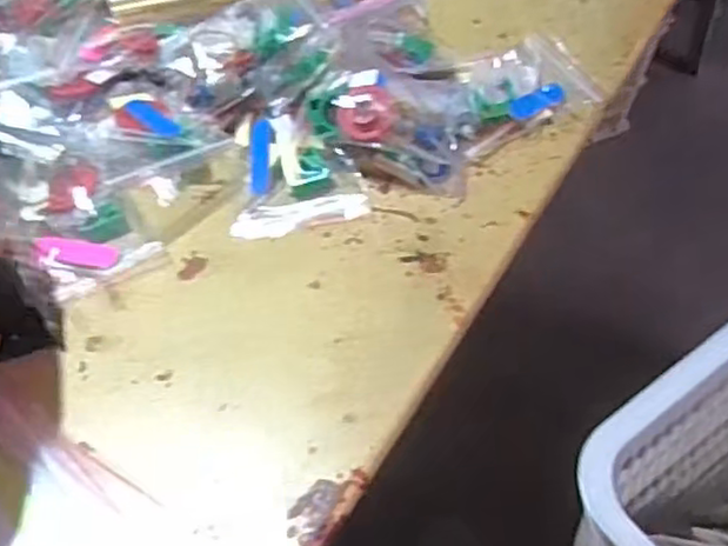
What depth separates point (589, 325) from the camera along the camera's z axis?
2032 millimetres

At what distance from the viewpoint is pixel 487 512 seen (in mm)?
1969

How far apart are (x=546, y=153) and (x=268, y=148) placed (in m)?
0.166

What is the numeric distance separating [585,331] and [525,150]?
64.95 inches

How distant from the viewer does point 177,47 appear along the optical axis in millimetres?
502

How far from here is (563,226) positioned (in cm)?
210.9

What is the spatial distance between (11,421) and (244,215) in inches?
6.40

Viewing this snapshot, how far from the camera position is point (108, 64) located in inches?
20.05

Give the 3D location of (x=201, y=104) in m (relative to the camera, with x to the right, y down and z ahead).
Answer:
(-0.100, -0.104, 0.496)

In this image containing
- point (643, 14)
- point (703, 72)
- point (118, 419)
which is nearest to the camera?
point (118, 419)

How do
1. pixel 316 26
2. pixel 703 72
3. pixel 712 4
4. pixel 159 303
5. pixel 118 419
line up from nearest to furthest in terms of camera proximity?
1. pixel 118 419
2. pixel 159 303
3. pixel 316 26
4. pixel 712 4
5. pixel 703 72

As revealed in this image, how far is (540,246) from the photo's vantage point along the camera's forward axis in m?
2.061

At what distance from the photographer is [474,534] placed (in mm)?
1921

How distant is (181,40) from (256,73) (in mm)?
55

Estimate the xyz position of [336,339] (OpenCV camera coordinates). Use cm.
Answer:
(-1.3, 3.4, 40.4)

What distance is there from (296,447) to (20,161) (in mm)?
252

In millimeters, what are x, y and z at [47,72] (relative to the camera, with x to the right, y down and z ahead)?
(-193, -123, 498)

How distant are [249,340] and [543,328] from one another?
1736 mm

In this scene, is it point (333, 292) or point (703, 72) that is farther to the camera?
point (703, 72)

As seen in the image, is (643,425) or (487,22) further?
(487,22)

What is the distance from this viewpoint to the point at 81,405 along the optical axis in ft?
1.286

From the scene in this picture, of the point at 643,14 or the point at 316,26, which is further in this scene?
the point at 643,14

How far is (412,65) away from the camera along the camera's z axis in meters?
0.495
